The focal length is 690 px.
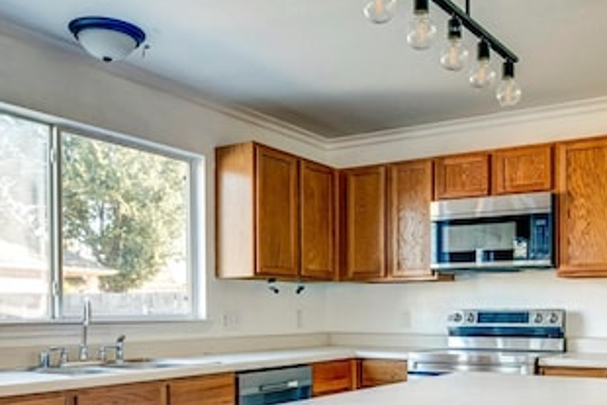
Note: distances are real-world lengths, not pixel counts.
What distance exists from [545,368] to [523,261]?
637mm

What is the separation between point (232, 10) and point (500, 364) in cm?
228

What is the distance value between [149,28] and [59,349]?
4.81 feet

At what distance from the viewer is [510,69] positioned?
224 centimetres

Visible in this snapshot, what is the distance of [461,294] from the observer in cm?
438

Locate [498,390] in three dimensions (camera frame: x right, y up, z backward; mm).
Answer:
(592, -570, -2001)

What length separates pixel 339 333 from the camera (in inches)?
194

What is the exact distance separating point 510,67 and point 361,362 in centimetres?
242

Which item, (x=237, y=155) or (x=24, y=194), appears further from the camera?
(x=237, y=155)

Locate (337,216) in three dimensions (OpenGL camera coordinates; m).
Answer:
(0.24, -0.10, -4.66)

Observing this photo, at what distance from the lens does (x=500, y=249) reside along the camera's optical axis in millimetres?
3887

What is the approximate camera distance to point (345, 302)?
4930 mm

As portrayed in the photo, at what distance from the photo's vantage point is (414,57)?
3430 millimetres

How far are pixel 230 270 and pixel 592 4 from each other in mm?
2356

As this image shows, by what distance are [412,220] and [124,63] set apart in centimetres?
191

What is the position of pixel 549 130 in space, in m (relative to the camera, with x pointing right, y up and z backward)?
(1.51, 0.44, -4.18)

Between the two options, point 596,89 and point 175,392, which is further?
point 596,89

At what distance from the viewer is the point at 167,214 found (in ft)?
12.9

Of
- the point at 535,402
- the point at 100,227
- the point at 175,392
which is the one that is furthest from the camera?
the point at 100,227

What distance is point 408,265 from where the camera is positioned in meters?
4.36

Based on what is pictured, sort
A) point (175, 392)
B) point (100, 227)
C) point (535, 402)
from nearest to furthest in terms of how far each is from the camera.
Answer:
1. point (535, 402)
2. point (175, 392)
3. point (100, 227)

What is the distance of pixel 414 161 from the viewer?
4412 millimetres
